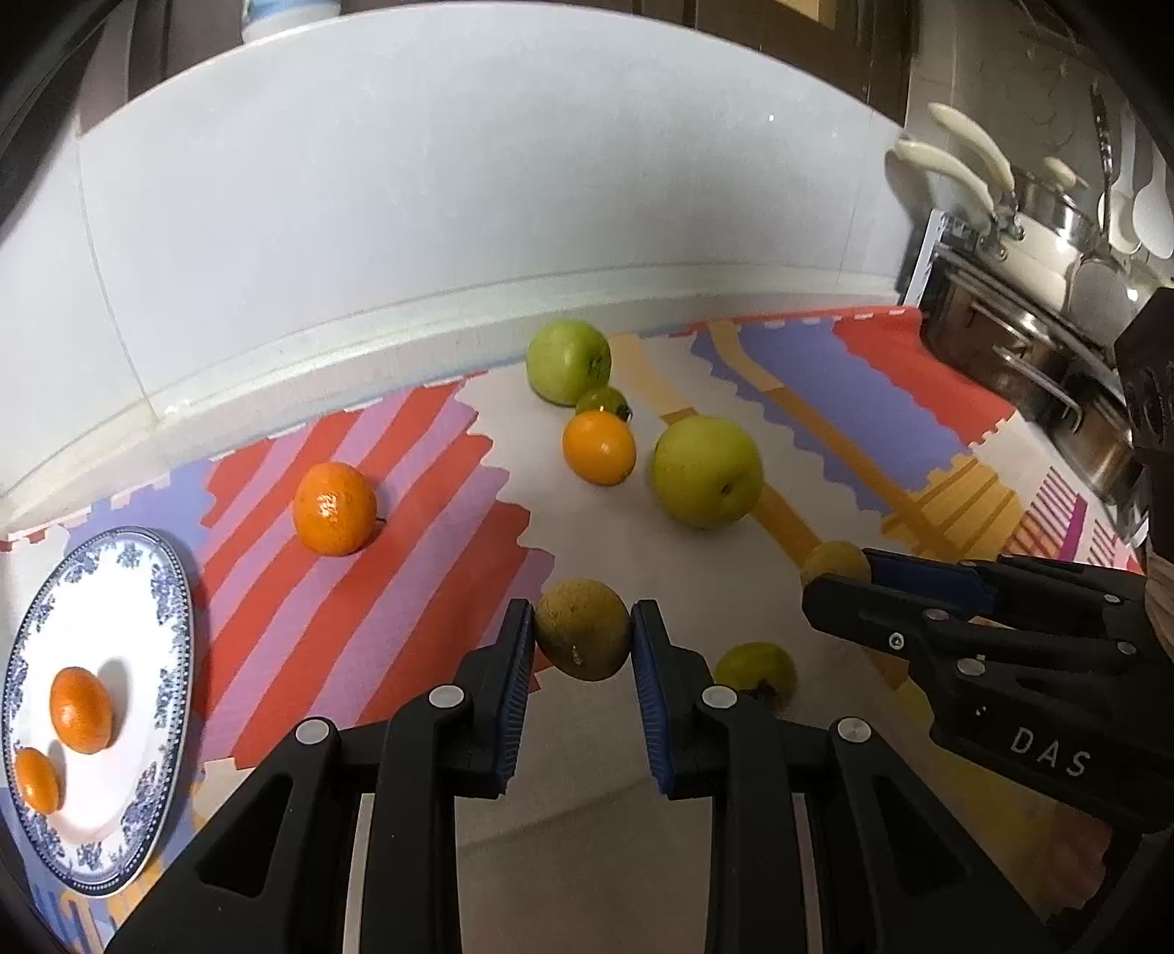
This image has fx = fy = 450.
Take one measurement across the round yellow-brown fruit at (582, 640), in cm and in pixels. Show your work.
Physical size ≈ 2.8 cm
Opposite edges: (582, 578), (582, 680)
Size in pixels = 680 − 578 = 102 px
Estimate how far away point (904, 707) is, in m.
0.137
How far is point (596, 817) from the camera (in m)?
0.117
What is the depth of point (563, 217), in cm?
23.8
